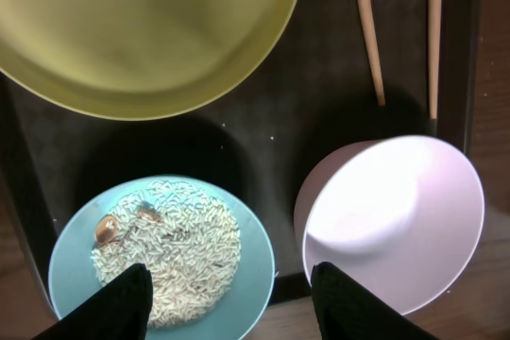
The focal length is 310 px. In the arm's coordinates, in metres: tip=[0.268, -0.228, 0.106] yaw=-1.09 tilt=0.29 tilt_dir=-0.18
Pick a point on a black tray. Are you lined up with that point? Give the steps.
Black tray: pixel (248, 144)
Going straight down, the gripper lands at: (198, 188)
Gap right in the image ≈ 0.034 m
Gap up in the image ≈ 0.026 m
Image right, in the arm's axes = (cos(yaw), sin(yaw)) = (cos(-1.09), sin(-1.09)) = (0.462, -0.887)
Image up, in the arm's axes = (-sin(yaw), cos(yaw)) = (0.887, 0.462)
Move = gap right * image right + gap up * image up = 0.034 * (0.462, -0.887) + 0.026 * (0.887, 0.462) = (0.039, -0.018) m
New position = tip + move = (0.268, -0.228) + (0.039, -0.018) = (0.307, -0.246) m
Length of the move = sqrt(0.039^2 + (-0.018)^2) = 0.043 m
Lined up (within 0.02 m)? 0.043 >= 0.02, so no
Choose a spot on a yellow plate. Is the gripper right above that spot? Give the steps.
Yellow plate: pixel (125, 59)
Going straight down, the gripper lands at: (198, 188)
Gap right in the image ≈ -0.040 m
Gap up in the image ≈ 0.076 m
Image right, in the arm's axes = (cos(yaw), sin(yaw)) = (cos(-1.09), sin(-1.09)) = (0.462, -0.887)
Image up, in the arm's axes = (-sin(yaw), cos(yaw)) = (0.887, 0.462)
Move = gap right * image right + gap up * image up = -0.040 * (0.462, -0.887) + 0.076 * (0.887, 0.462) = (0.049, 0.071) m
New position = tip + move = (0.268, -0.228) + (0.049, 0.071) = (0.317, -0.157) m
Length of the move = sqrt(0.049^2 + 0.071^2) = 0.086 m
Lined up (within 0.02 m)? 0.086 >= 0.02, so no
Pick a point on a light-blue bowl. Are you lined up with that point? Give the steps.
Light-blue bowl: pixel (231, 319)
Going straight down, the gripper lands at: (198, 188)
Gap right in the image ≈ 0.017 m
Gap up in the image ≈ -0.079 m
Image right, in the arm's axes = (cos(yaw), sin(yaw)) = (cos(-1.09), sin(-1.09)) = (0.462, -0.887)
Image up, in the arm's axes = (-sin(yaw), cos(yaw)) = (0.887, 0.462)
Move = gap right * image right + gap up * image up = 0.017 * (0.462, -0.887) + (-0.079) * (0.887, 0.462) = (-0.062, -0.052) m
New position = tip + move = (0.268, -0.228) + (-0.062, -0.052) = (0.206, -0.280) m
Length of the move = sqrt((-0.062)^2 + (-0.052)^2) = 0.081 m
Lined up (within 0.02 m)? 0.081 >= 0.02, so no
